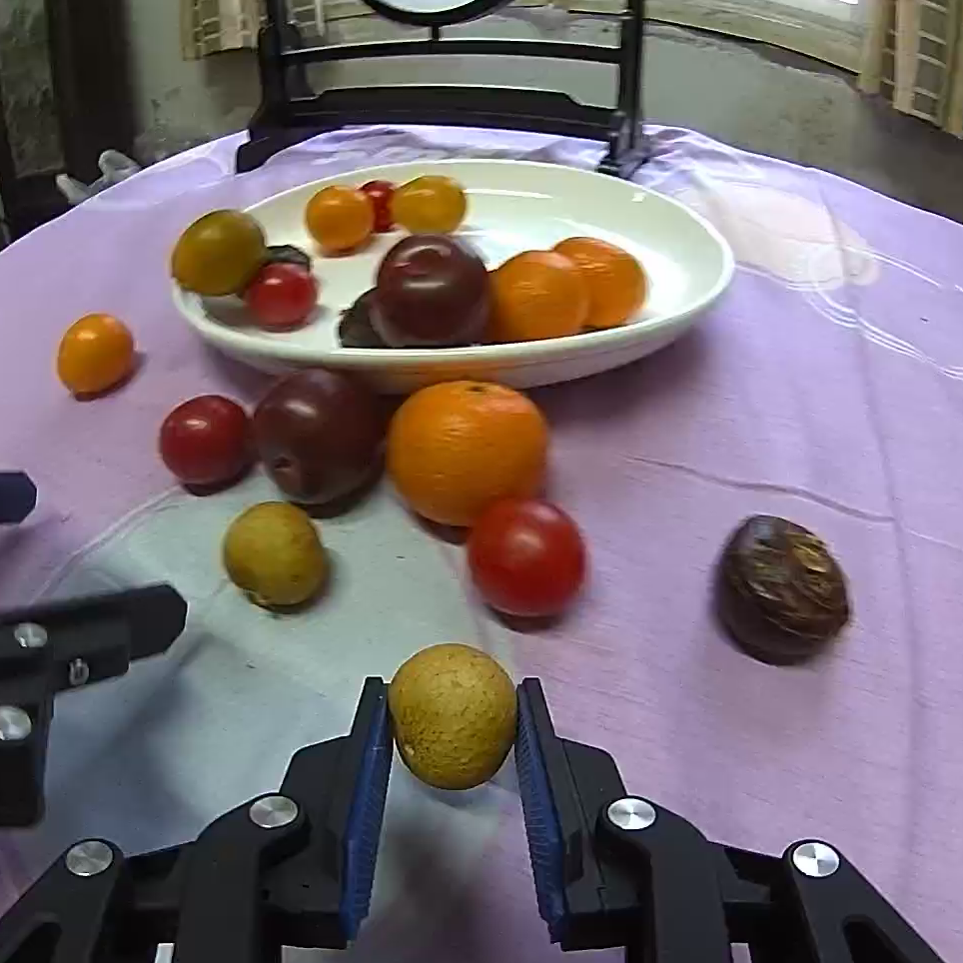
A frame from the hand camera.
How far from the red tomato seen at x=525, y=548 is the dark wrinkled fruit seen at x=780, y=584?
2.6 in
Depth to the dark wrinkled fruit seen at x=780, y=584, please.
5.5 in
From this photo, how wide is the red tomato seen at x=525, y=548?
1.1 in
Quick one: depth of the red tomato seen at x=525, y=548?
5.8 in
